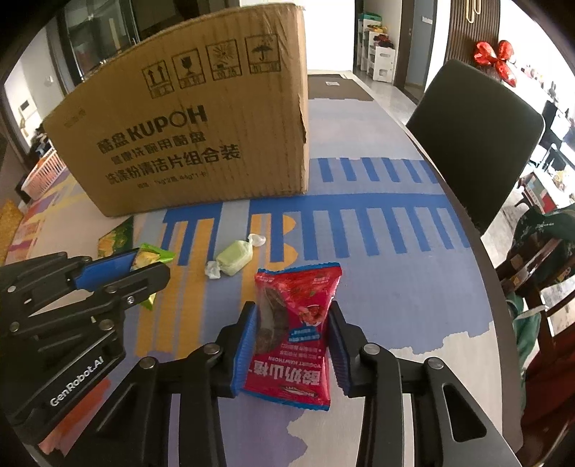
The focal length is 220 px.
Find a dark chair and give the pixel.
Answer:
(478, 137)

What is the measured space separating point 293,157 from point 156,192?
0.12m

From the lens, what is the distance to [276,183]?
0.17m

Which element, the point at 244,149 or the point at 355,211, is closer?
the point at 244,149

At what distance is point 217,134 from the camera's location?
0.413 ft

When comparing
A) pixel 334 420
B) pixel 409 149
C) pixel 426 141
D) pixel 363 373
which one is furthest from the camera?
pixel 426 141

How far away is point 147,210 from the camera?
18.9 centimetres

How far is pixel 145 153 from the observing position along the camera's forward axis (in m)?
0.13

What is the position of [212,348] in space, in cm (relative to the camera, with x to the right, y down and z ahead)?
(-3.0, 3.9, 7.4)

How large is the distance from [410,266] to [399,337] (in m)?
0.05

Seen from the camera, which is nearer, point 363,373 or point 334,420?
point 363,373

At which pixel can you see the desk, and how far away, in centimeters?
(413,287), 13.7 centimeters

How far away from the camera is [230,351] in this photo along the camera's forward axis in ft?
0.25

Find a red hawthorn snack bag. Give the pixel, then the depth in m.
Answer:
(295, 331), 0.106 m

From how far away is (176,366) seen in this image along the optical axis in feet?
0.22

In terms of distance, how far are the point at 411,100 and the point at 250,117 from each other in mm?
3091

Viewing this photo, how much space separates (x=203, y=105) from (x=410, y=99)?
312.3 cm

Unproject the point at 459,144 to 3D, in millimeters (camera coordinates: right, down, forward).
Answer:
(438, -267, 404)

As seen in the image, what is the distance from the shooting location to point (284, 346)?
0.10 m

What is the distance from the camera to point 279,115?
0.12 m
